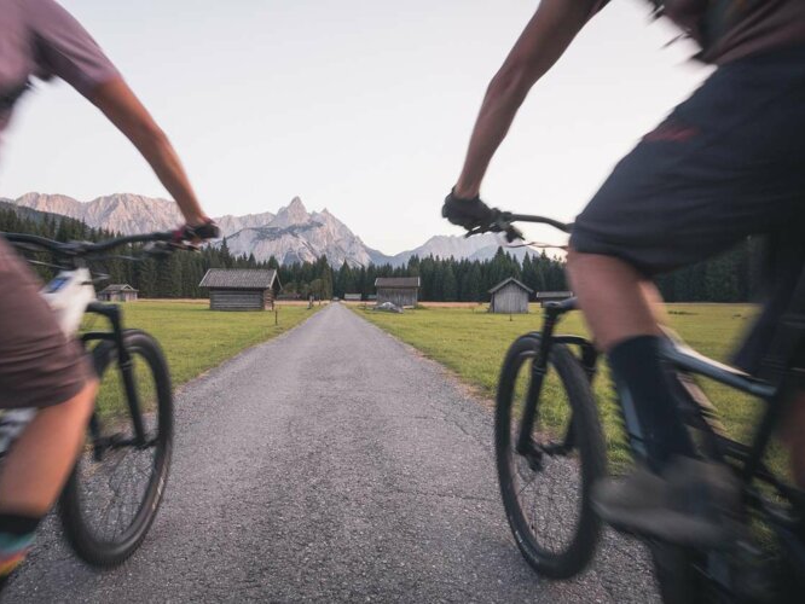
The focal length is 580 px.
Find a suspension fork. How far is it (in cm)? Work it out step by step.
Pixel: (123, 369)
Edges: (108, 305), (137, 446)
Apparent size = √((137 − 108)² + (446 − 305)²) = 144 px
True size ≈ 48.9 cm
Distance = focal length × true size / apparent size = 580 × 48.9 / 144 = 197.0 cm
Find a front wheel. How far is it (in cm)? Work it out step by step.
Pixel: (549, 458)
Edges: (537, 335), (559, 576)
Apparent size = √((559 − 537)² + (576 − 335)²) = 242 px
True size ≈ 77.1 cm
Distance = focal length × true size / apparent size = 580 × 77.1 / 242 = 184.8 cm
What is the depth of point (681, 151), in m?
1.053
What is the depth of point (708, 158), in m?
1.024
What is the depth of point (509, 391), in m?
1.993
